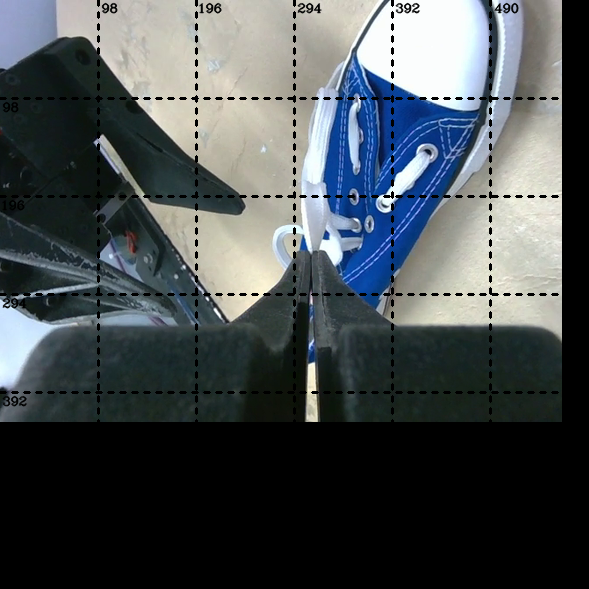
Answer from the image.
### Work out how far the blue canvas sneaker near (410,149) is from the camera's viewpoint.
173 mm.

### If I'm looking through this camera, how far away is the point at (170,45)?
371 mm.

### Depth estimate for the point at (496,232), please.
199 mm.

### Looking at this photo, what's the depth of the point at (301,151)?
290 mm.

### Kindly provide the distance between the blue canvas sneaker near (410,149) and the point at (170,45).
287 mm.

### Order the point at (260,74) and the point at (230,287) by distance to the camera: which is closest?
The point at (260,74).

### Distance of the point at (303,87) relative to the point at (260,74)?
45 mm.

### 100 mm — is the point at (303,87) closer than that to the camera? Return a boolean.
False

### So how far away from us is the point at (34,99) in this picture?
201 mm.

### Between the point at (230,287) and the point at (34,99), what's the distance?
274 mm.

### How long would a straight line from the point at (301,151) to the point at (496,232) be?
149 mm.

